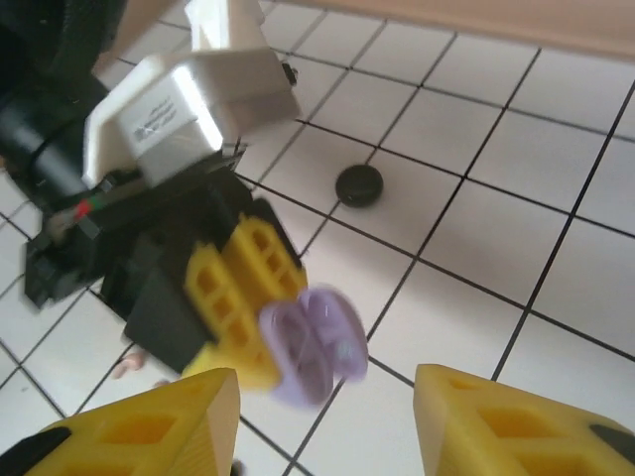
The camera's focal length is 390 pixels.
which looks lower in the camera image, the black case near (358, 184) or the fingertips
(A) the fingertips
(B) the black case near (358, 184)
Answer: (A)
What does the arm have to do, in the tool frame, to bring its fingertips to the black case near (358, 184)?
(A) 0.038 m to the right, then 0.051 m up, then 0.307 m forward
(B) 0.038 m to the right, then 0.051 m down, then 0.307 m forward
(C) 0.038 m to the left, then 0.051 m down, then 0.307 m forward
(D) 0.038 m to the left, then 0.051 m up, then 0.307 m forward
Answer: (B)
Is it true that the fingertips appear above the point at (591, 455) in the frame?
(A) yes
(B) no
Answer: (A)
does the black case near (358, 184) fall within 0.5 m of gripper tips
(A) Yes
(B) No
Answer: (A)
